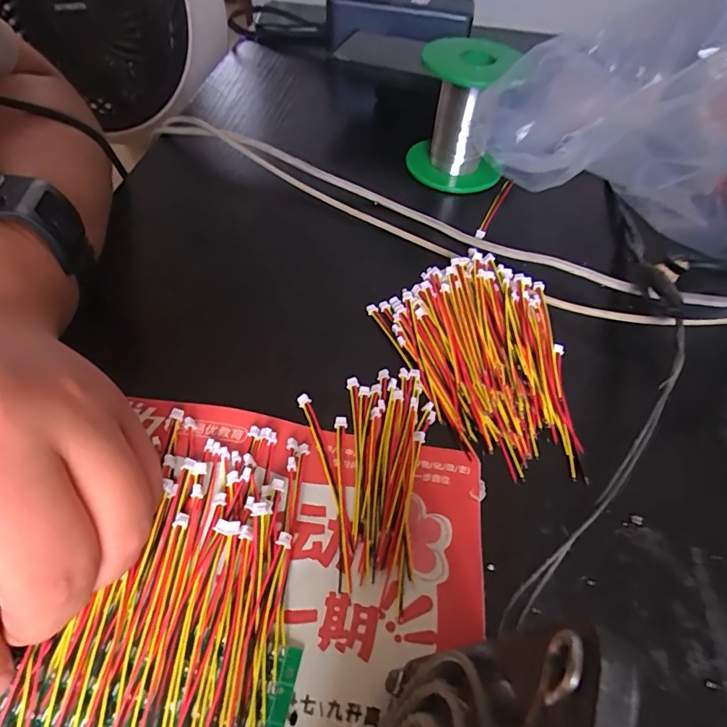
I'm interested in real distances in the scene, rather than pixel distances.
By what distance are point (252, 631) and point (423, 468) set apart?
8.8 cm

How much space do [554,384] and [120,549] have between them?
0.624 feet

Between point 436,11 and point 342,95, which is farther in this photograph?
point 342,95

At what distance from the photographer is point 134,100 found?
0.48 metres

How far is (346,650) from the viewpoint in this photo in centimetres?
15.3

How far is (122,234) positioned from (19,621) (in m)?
0.25

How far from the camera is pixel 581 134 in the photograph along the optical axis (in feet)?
0.95

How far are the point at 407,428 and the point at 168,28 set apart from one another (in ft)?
1.62

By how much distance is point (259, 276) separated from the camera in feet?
1.00

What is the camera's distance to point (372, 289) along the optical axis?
0.29m

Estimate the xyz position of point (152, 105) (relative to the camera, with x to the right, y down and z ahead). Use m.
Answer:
(-0.222, -0.271, 0.489)

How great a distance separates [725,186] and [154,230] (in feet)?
1.23

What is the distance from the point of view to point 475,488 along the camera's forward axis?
0.629 feet

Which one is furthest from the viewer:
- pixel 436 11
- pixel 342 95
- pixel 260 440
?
pixel 342 95

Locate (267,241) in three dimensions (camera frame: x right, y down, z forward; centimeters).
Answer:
(-6.2, -7.9, 30.0)

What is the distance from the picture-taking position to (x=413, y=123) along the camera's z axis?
0.33 m

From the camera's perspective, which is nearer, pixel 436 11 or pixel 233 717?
pixel 233 717

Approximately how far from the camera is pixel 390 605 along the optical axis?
16.2 cm

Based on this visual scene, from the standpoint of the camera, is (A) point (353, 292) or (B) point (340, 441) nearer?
(B) point (340, 441)

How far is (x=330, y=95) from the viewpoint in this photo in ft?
1.40

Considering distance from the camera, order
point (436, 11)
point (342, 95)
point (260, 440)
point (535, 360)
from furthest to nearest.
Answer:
1. point (342, 95)
2. point (436, 11)
3. point (535, 360)
4. point (260, 440)

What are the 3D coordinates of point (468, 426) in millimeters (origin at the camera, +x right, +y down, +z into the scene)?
(48, 28, 210)

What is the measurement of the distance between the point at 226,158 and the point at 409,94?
13.4cm
